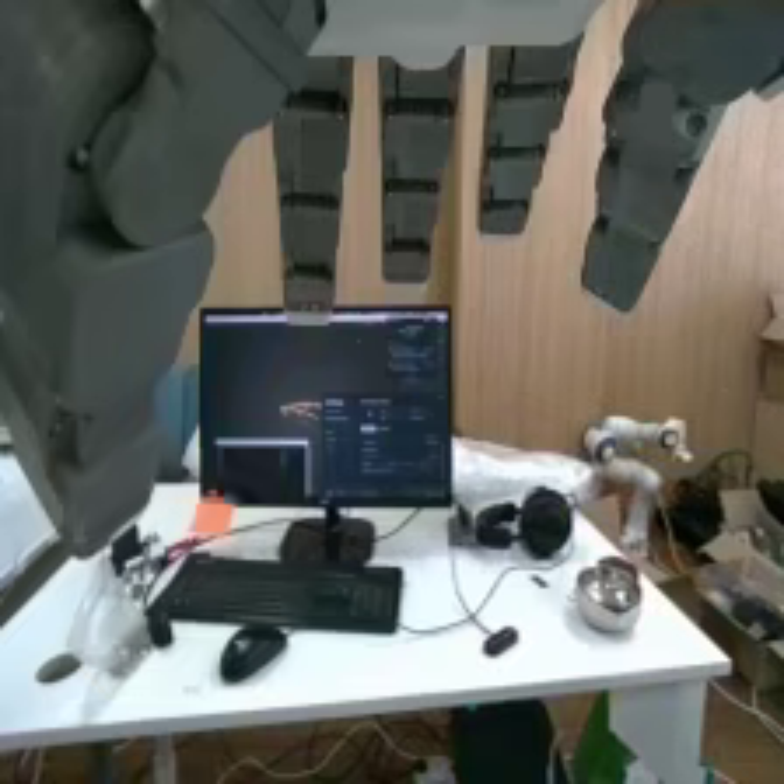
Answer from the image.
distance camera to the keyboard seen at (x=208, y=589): 89 centimetres
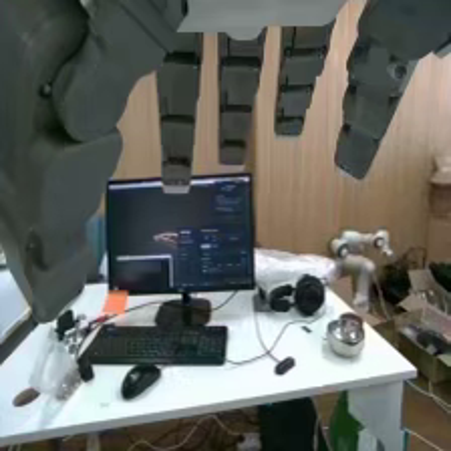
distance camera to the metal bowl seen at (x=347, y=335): 83 centimetres
